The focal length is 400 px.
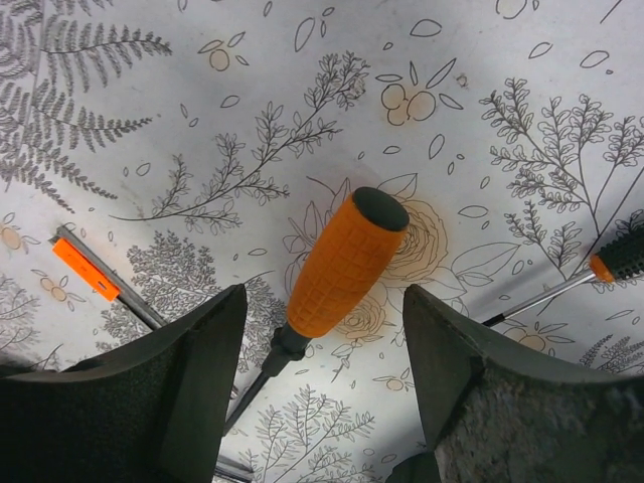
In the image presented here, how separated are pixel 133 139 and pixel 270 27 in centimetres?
7.3

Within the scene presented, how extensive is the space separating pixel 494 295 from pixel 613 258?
1.64 inches

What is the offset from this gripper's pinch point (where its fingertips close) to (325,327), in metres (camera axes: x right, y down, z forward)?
(0.001, 0.013, 0.005)

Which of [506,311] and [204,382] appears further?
[506,311]

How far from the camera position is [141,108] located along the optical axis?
0.15 metres

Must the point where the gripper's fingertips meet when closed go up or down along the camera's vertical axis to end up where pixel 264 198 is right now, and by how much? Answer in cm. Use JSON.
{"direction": "up", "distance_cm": 3.8}

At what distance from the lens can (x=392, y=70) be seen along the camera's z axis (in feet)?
0.41

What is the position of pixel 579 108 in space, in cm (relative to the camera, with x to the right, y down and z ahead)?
(7.8, -4.2, 11.9)

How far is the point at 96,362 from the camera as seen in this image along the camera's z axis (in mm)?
77

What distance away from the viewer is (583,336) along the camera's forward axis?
0.15 metres

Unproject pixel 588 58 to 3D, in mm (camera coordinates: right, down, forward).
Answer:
(76, -55, 113)

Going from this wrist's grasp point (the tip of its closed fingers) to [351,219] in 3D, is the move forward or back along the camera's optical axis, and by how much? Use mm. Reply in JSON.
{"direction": "back", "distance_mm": 22}

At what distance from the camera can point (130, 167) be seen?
0.17 meters

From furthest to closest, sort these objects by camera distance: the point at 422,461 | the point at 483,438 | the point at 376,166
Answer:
the point at 422,461
the point at 376,166
the point at 483,438

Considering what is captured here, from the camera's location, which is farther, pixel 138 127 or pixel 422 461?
pixel 422 461

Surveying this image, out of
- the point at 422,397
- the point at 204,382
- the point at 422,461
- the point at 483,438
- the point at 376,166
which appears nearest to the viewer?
the point at 483,438

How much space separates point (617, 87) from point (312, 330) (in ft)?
0.42

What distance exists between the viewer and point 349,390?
0.648ft

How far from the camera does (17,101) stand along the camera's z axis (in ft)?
0.54

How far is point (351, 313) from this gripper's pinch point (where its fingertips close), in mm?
30

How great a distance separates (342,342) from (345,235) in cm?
7.3

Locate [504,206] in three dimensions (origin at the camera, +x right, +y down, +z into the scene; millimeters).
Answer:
(63, -14, 138)

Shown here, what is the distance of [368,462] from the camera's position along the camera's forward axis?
8.66 inches

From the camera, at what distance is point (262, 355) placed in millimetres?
200

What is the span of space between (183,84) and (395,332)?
0.13 metres

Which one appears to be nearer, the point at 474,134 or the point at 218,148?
the point at 474,134

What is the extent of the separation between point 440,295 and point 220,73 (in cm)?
11.9
